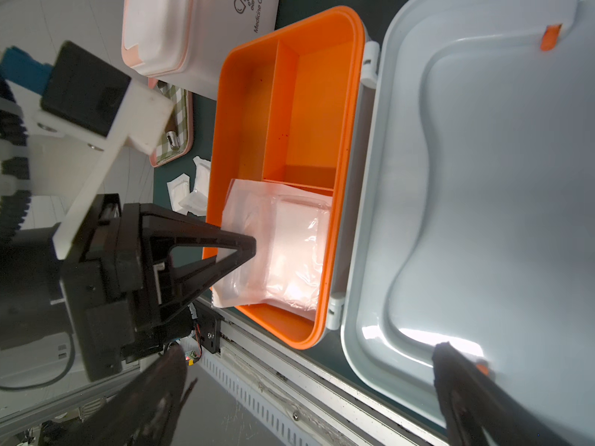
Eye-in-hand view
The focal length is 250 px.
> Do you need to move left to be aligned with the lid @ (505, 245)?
No.
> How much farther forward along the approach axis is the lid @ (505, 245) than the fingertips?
5.8 cm.
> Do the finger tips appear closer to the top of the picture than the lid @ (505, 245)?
No.
